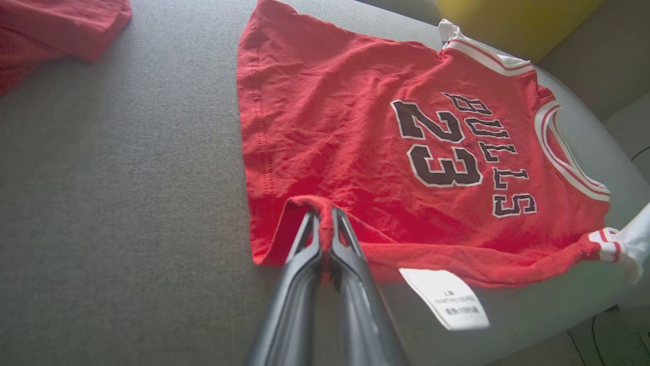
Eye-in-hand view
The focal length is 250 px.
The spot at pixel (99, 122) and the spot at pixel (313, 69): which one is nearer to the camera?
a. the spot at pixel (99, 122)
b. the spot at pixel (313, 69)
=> a. the spot at pixel (99, 122)
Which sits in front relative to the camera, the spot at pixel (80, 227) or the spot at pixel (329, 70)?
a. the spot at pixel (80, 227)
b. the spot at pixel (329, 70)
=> a. the spot at pixel (80, 227)
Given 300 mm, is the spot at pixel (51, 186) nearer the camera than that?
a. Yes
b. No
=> a. Yes
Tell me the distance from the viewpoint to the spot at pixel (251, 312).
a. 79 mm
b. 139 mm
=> b. 139 mm
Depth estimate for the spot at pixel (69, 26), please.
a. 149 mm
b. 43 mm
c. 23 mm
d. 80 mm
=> a. 149 mm
